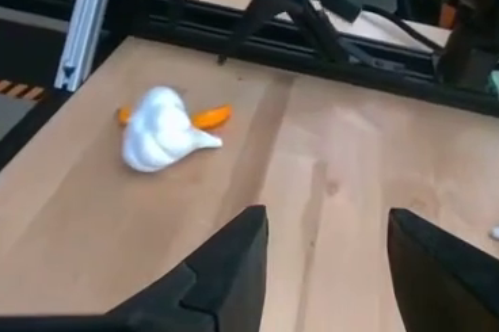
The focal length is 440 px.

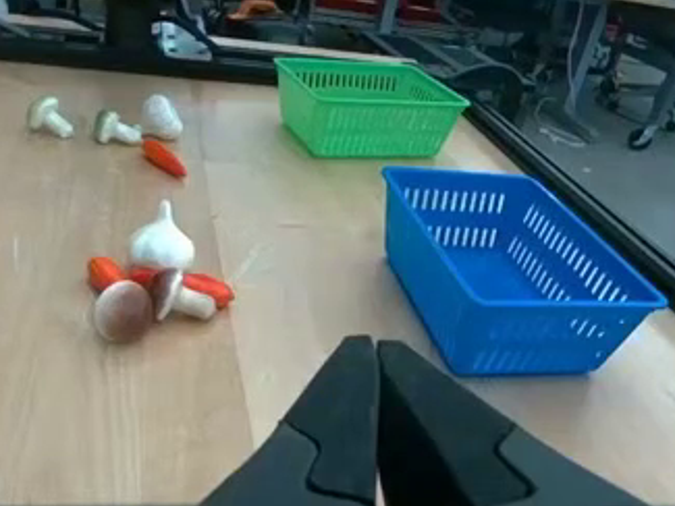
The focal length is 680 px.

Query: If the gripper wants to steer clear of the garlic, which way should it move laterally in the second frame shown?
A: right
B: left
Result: A
